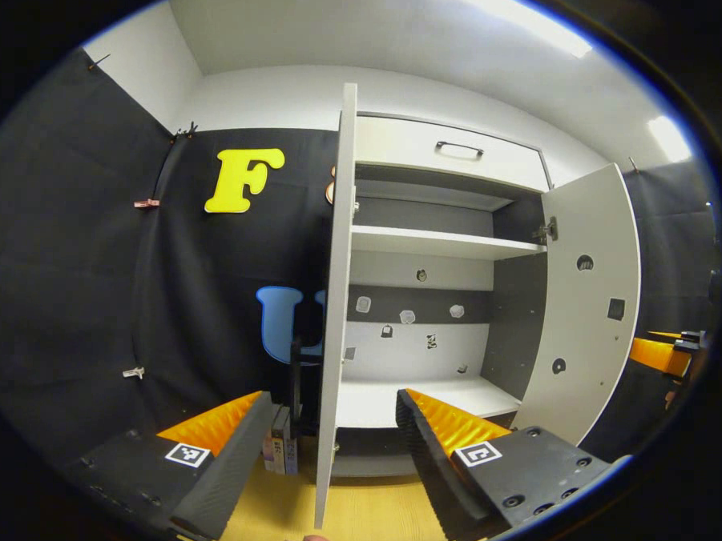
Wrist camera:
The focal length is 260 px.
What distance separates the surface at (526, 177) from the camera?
About 49.4 cm

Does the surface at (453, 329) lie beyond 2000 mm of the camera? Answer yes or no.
No

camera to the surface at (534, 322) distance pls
About 52.1 cm

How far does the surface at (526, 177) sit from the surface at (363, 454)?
About 85.4 cm

